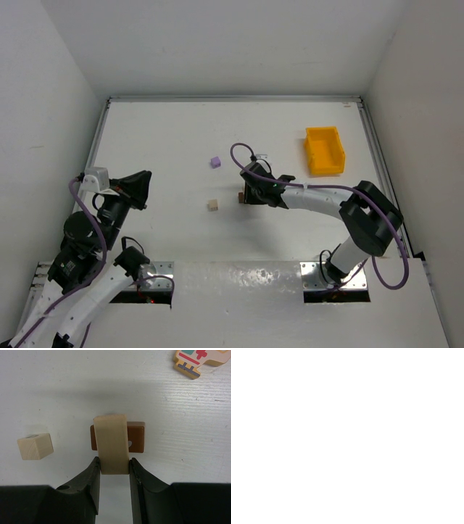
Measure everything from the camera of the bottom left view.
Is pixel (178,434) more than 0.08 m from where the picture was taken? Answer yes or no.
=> yes
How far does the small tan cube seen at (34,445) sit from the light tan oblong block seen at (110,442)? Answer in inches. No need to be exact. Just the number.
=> 4
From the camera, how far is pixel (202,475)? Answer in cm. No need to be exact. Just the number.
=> 17
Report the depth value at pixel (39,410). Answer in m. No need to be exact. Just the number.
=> 0.20
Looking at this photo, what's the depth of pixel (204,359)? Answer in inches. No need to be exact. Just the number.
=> 5
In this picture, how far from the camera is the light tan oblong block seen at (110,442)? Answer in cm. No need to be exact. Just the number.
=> 13
